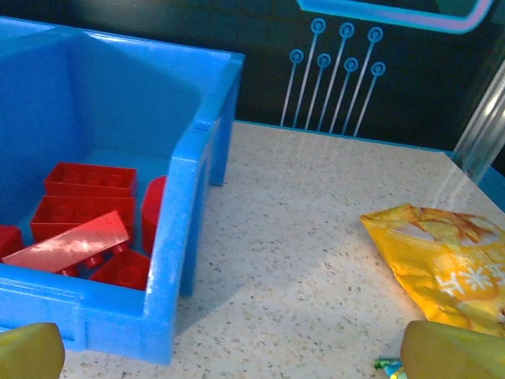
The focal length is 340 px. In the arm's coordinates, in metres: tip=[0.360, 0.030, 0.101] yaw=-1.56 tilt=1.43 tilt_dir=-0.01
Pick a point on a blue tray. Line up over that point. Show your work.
Blue tray: pixel (41, 95)
Where the gripper would land: below the picture
Gap right in the picture: about -0.140 m
Gap up in the picture: about 0.199 m
Picture right, in the arm's axes = (cos(yaw), sin(yaw)) = (cos(-1.56), sin(-1.56)) = (0.011, -1.000)
Picture up, in the arm's axes = (-sin(yaw), cos(yaw)) = (1.000, 0.011)
Move = gap right * picture right + gap up * picture up = -0.140 * (0.011, -1.000) + 0.199 * (1.000, 0.011) = (0.197, 0.142) m
New position = tip + move = (0.360, 0.030) + (0.197, 0.142) = (0.557, 0.172) m
Distance to move = sqrt(0.197^2 + 0.142^2) = 0.243 m
Lined up before the move (within 0.02 m)? 0.243 >= 0.02, so no
